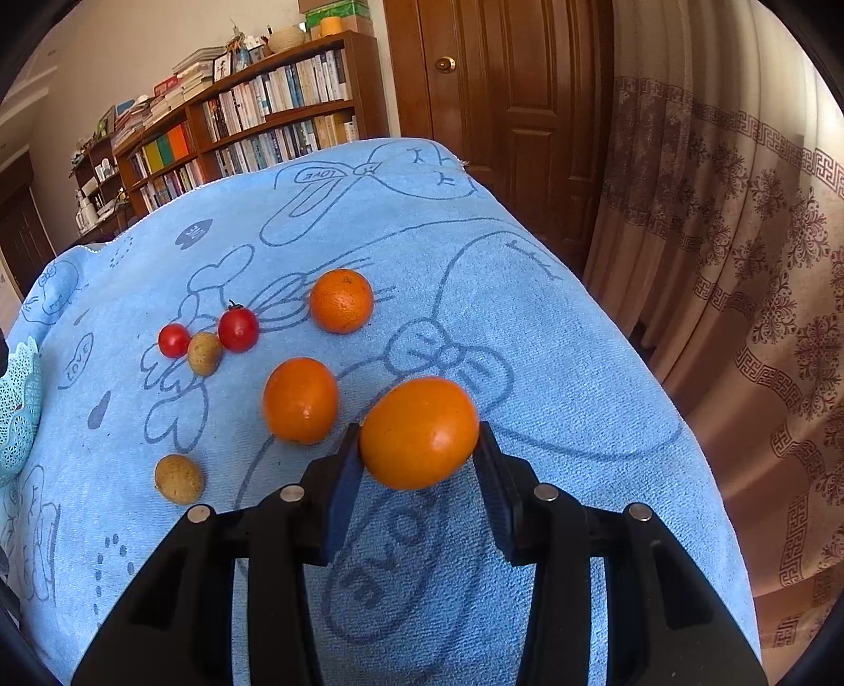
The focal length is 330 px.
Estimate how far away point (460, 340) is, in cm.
17.9
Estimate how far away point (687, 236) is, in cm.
64.3
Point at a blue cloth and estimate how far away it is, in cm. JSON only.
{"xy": [420, 601], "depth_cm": 9.4}
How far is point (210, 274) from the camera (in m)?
0.260
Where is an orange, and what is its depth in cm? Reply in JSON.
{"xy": [420, 432], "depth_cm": 9.8}
